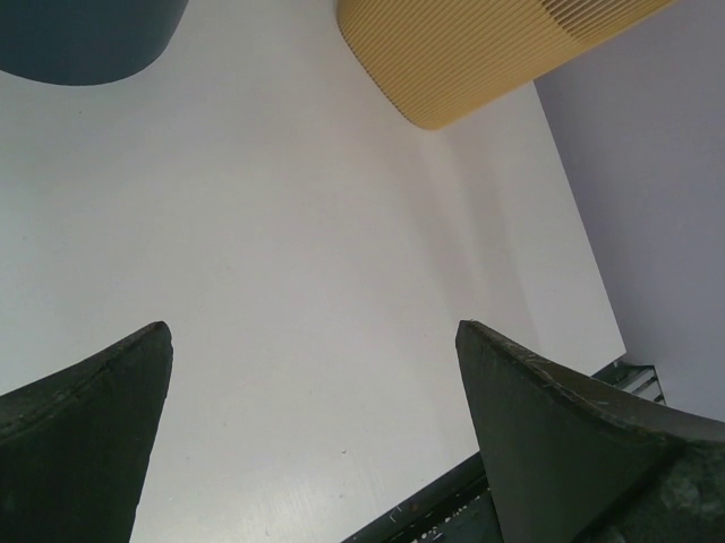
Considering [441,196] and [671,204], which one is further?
[671,204]

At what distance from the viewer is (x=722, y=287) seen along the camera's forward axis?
0.703 m

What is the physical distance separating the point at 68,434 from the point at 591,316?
754mm

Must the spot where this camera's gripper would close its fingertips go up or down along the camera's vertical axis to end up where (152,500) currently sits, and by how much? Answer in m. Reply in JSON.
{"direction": "down", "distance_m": 0.150}

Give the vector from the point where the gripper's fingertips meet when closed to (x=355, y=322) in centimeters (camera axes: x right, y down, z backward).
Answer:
(0.6, 3.2, -33.5)

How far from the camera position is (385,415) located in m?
0.482

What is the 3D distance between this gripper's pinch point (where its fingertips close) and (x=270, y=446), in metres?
0.294

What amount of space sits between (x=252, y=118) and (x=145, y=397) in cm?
39.1

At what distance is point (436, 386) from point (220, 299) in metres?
0.255

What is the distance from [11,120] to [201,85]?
0.161 meters

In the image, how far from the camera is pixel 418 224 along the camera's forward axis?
56.5 centimetres

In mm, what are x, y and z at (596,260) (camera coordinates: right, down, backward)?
(376, -17, -822)

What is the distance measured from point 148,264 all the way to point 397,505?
1.052ft

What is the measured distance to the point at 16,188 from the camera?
33.0 cm

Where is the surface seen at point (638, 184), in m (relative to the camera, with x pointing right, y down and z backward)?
(0.404, -0.128, -0.753)

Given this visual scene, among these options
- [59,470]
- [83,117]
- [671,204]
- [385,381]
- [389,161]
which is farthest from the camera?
[671,204]

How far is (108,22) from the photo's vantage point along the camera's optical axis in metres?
0.317

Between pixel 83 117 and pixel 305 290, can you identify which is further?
pixel 305 290

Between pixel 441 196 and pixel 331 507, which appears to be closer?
pixel 331 507

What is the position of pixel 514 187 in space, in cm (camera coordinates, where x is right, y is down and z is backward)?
(20.7, -11.6, -68.9)

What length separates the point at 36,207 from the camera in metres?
0.336

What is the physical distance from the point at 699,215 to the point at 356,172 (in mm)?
499

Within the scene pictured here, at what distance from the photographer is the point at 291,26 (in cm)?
51.7

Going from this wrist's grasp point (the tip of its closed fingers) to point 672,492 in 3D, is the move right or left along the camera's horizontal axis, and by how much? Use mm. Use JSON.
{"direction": "right", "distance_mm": 53}

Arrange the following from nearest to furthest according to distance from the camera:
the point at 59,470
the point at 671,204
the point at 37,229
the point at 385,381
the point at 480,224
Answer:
1. the point at 59,470
2. the point at 37,229
3. the point at 385,381
4. the point at 480,224
5. the point at 671,204

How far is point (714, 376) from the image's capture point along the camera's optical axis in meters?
0.735

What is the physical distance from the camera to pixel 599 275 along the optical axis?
0.772 m
